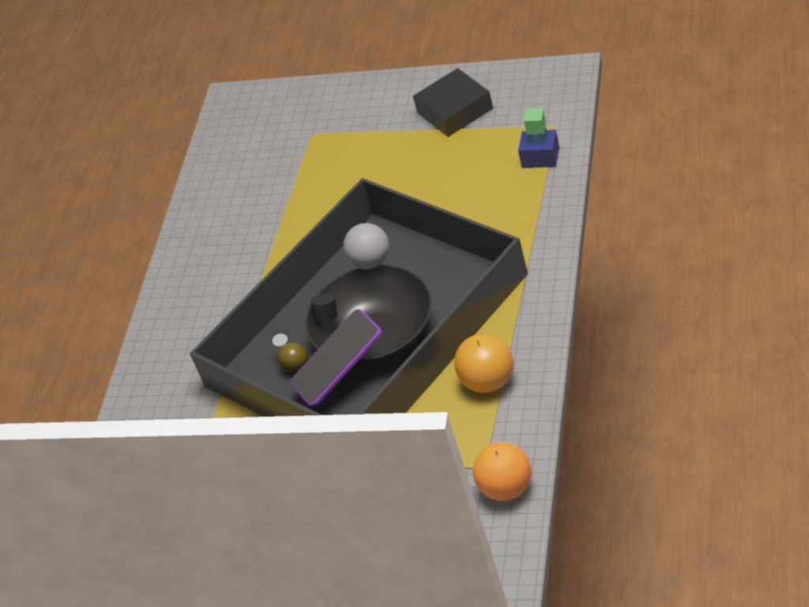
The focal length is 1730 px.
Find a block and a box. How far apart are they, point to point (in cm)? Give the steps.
Block: at (539, 151), depth ≈ 265.6 cm
Box: at (453, 102), depth ≈ 277.4 cm
Offset across the image ≈ 15.7 cm
Depth offset = 277.4 - 265.6 = 11.8 cm
Straight-line distance = sqrt(offset across the image^2 + depth offset^2) = sqrt(15.7^2 + 11.8^2) = 19.6 cm
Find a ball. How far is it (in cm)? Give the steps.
Pixel: (366, 246)
Edges: (344, 246), (389, 246)
Span in pixels = 389 - 344 = 45 px
True span ≈ 6.5 cm
Distance from the camera = focal length * true span / span in pixels = 1730 * 6.5 / 45 = 249.9 cm
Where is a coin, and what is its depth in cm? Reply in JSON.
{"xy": [280, 340], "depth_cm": 248.6}
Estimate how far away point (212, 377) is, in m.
2.469
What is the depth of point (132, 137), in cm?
414.3
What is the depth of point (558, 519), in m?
3.102
